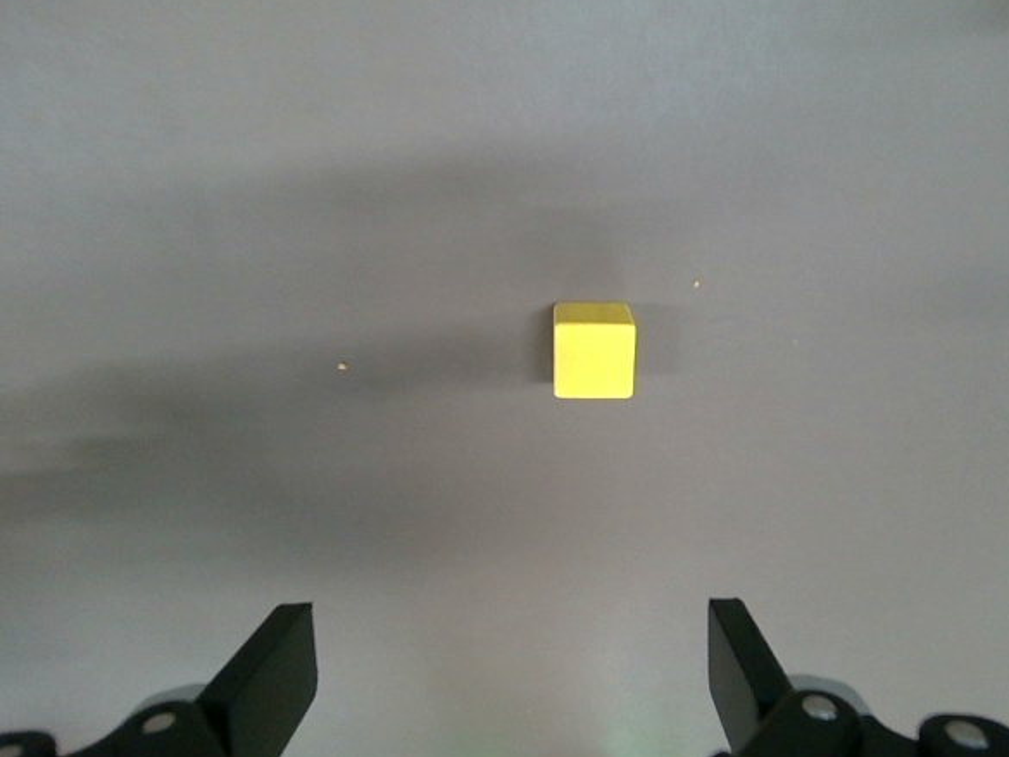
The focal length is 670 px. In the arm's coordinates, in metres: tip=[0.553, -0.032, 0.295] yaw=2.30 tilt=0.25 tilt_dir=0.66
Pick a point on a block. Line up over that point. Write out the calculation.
Block: pixel (594, 350)
Where the gripper would land: (542, 297)
Gap right in the picture ≈ 0.032 m
Gap up in the picture ≈ -0.022 m
Picture right, in the arm's axes = (cos(yaw), sin(yaw)) = (cos(2.30), sin(2.30)) = (-0.666, 0.746)
Picture up, in the arm's axes = (-sin(yaw), cos(yaw)) = (-0.746, -0.666)
Move = gap right × picture right + gap up × picture up = 0.032 × (-0.666, 0.746) + (-0.022) × (-0.746, -0.666) = (-0.005, 0.039) m
New position = tip + move = (0.553, -0.032) + (-0.005, 0.039) = (0.548, 0.007) m
Distance to move = √((-0.005)² + 0.039²) = 0.039 m
Lined up before moving (within 0.02 m)? 0.039 ≥ 0.02, so no
